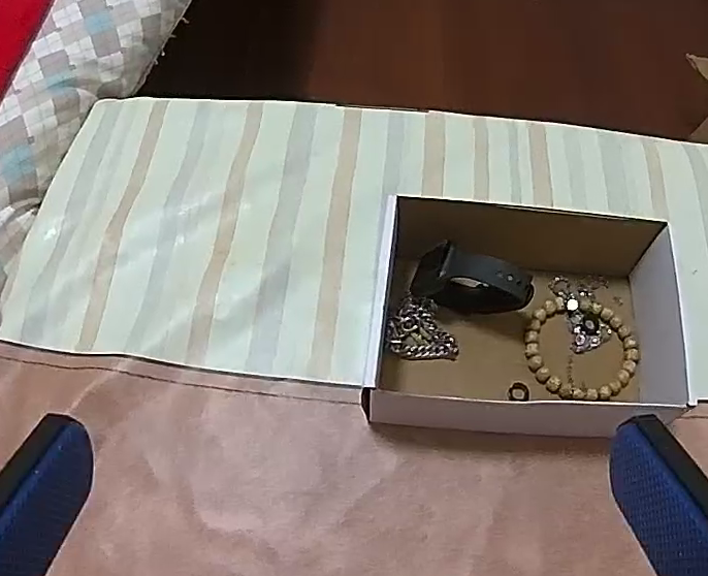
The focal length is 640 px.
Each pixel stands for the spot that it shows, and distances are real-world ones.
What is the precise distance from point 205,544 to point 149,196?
24.9 cm

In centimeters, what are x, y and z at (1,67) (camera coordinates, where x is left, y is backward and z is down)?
(30.1, -45.4, -18.2)

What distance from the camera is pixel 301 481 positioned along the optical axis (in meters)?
0.355

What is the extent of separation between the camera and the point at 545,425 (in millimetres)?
344

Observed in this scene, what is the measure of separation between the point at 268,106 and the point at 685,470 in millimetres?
446

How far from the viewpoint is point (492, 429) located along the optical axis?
359 millimetres

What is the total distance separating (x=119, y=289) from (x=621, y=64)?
1079mm

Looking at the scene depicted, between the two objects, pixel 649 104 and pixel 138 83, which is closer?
pixel 138 83

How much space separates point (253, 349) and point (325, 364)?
46 mm

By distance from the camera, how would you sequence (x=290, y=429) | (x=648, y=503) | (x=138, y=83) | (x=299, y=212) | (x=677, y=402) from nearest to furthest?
(x=648, y=503) → (x=677, y=402) → (x=290, y=429) → (x=299, y=212) → (x=138, y=83)

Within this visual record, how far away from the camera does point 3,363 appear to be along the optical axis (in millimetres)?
384

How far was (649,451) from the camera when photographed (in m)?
0.100

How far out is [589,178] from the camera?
44.7cm

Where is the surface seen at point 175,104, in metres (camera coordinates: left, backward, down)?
(0.145, -0.485, -0.147)

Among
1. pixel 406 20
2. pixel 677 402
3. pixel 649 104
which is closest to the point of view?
pixel 677 402

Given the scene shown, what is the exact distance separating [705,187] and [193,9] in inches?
42.45

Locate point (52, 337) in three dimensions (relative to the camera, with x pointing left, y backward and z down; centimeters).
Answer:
(20.4, -39.4, 3.6)

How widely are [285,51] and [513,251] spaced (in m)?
0.871

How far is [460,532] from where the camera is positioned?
0.340 metres

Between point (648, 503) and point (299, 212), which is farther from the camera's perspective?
point (299, 212)

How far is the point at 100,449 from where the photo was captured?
1.184 feet

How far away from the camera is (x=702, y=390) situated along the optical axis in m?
0.371

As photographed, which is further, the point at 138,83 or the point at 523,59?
the point at 523,59
